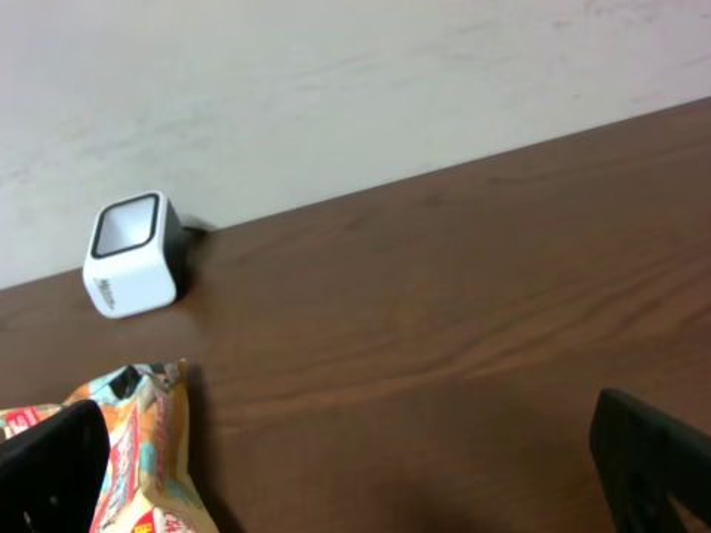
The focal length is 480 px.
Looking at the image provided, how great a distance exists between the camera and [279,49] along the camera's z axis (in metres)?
0.519

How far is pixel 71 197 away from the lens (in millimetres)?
585

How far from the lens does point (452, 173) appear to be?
583 mm

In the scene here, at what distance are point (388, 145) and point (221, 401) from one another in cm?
36.6

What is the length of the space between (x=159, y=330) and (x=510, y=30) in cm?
48.6

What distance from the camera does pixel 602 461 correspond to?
9.3cm

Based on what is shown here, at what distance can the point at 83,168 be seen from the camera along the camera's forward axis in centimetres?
56.7

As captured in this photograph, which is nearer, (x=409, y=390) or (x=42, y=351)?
(x=409, y=390)

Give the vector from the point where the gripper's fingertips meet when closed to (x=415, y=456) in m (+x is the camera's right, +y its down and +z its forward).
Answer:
(0.037, 0.073, 0.178)

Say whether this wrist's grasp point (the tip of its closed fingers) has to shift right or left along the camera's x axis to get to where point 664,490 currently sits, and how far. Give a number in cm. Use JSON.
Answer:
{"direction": "right", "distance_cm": 5.1}

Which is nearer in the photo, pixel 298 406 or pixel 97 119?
pixel 298 406

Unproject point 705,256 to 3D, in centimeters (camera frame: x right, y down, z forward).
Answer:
(25.2, -0.7, 35.2)

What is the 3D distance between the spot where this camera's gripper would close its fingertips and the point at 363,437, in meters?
0.210

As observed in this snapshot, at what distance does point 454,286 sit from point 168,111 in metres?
0.384

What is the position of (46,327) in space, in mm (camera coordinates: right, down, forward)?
(-339, 68, 513)

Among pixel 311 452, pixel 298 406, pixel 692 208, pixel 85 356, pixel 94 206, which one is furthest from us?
pixel 94 206

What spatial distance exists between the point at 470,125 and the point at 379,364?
356 mm

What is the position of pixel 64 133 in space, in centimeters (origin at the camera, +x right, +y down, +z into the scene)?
(-34.1, -15.5, 54.6)

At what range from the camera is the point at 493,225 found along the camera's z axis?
0.460 meters

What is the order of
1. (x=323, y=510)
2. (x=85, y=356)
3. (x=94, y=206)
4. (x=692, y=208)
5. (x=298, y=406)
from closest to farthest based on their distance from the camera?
(x=323, y=510)
(x=298, y=406)
(x=692, y=208)
(x=85, y=356)
(x=94, y=206)

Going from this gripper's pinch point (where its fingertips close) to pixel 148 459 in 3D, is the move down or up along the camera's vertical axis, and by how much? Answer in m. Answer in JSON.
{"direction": "down", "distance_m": 0.069}

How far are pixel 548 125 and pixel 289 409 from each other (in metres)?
0.465

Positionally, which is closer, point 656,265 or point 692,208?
point 656,265

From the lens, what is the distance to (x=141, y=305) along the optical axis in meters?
0.481

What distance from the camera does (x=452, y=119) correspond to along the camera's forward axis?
1.880 ft

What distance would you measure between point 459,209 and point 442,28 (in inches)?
7.90

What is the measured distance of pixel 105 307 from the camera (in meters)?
0.479
